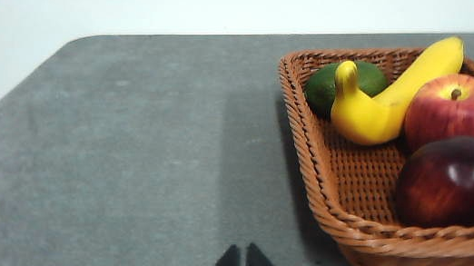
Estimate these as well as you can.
Prompt: If you walked around to the far side and faced the camera, would the red apple be on your right or left relative to the green fruit near (327, 85)?
[A] right
[B] left
Response: B

Prompt: With two side-by-side cameras at this spot, which would have the smaller pixel offset between views: the green fruit near (327, 85) or the plum?
[A] the green fruit
[B] the plum
Response: A

Prompt: To start with the leftmost of the two items in the image, which should the arm pick up, the red apple or the green fruit near (327, 85)?
[A] the red apple
[B] the green fruit
Response: B

Prompt: If a depth image from this camera shows near things brighter, would the plum appear darker than the green fruit near (327, 85)?
[A] no
[B] yes
Response: A

Prompt: If you kept only the pixel columns with index below width / 2, would the plum still be visible?
[A] yes
[B] no
Response: B

